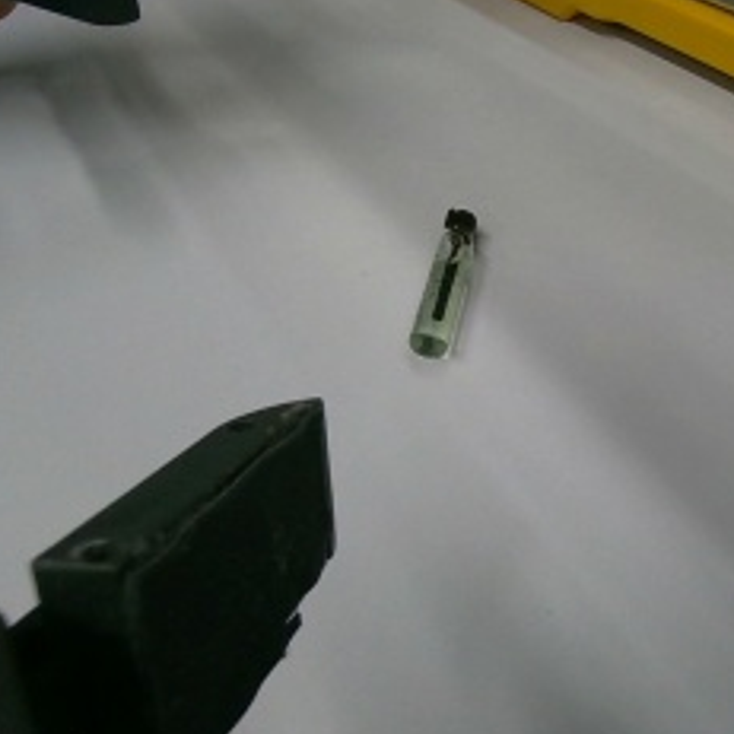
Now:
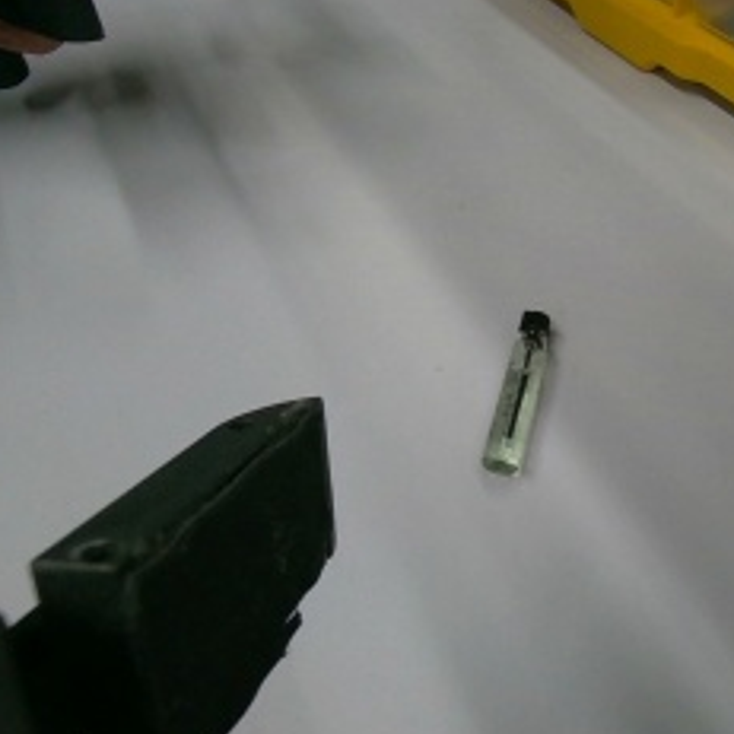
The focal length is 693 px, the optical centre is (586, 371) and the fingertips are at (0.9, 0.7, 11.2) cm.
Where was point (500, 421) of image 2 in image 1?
[428, 302]
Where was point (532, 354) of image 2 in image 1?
[459, 247]
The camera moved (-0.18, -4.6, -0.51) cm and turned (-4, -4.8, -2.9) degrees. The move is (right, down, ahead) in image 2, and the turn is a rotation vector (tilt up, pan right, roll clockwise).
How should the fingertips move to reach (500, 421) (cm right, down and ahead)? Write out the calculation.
Match in image 1: (428, 302)
Lens distortion: small
With the camera's turn undone = (428, 302) rotated by (4, 4.8, 2.9) degrees = (492, 248)
Shift in y = 248 − 421 = -173 px
Pixels from centre = 248 − 371 = -123 px
Depth = (focal length × move down − pixels from centre × move ahead) / shift = (693 × (-4.6) − (-123) × (-0.51)) / (-173) = (-3187.8 − 62.73) / (-173) = -3250.53 / (-173) = 18.8 cm
Right of the camera = (x − centre x) × depth / focal length = (500 − 586) × 18.8 / 693 = -2.3 cm
Down from the camera = (y − centre y) × depth / focal length = (421 − 371) × 18.8 / 693 = 1.4 cm
From the fingertips = (right, down, depth) − fingertips = (-2.3, 1.4, 18.8) − (0.9, 0.7, 11.2) = (-3.2, 0.7, 7.6) cm
Between the fingers? no
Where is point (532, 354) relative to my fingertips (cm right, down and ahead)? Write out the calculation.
Match in image 1: (459, 247)
Lens distortion: small
With the camera's turn undone = (459, 247) rotated by (4, 4.8, 2.9) degrees = (524, 193)
Shift in y = 193 − 354 = -161 px
Pixels from centre = 193 − 371 = -178 px
Depth = (focal length × move down − pixels from centre × move ahead) / shift = (693 × (-4.6) − (-178) × (-0.51)) / (-161) = (-3187.8 − 90.78) / (-161) = -3278.58 / (-161) = 20.4 cm
Right of the camera = (x − centre x) × depth / focal length = (532 − 586) × 20.4 / 693 = -1.6 cm
Down from the camera = (y − centre y) × depth / focal length = (354 − 371) × 20.4 / 693 = -0.5 cm
From the fingertips = (right, down, depth) − fingertips = (-1.6, -0.5, 20.4) − (0.9, 0.7, 11.2) = (-2.5, -1.2, 9.2) cm
Between the fingers? no
